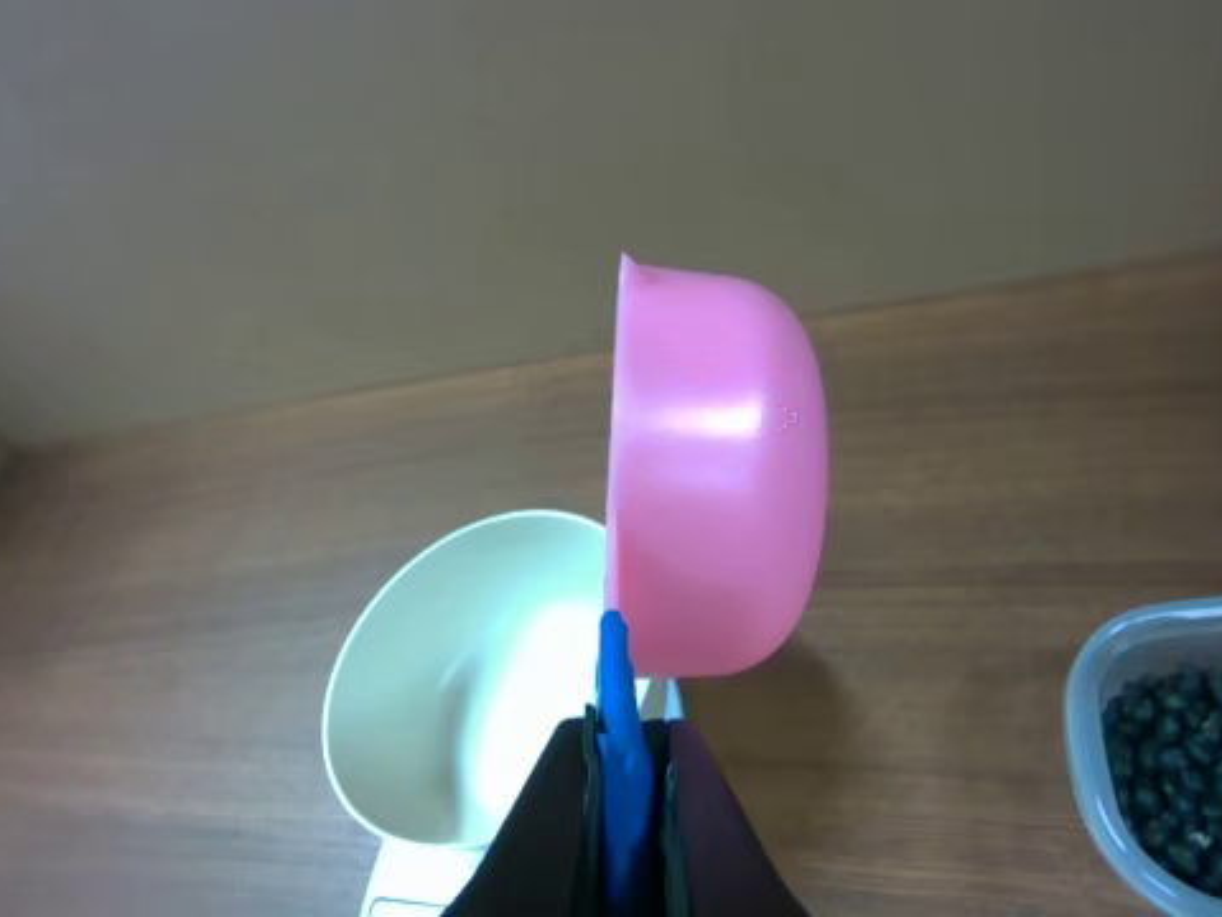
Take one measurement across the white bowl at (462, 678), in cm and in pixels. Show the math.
True size ≈ 16.6 cm
Opposite edges: (360, 819), (576, 517)
Size in pixels = √((576 - 360)² + (819 - 517)²) = 371 px
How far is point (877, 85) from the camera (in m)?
0.471
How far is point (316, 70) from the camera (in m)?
0.520
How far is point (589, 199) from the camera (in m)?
0.559
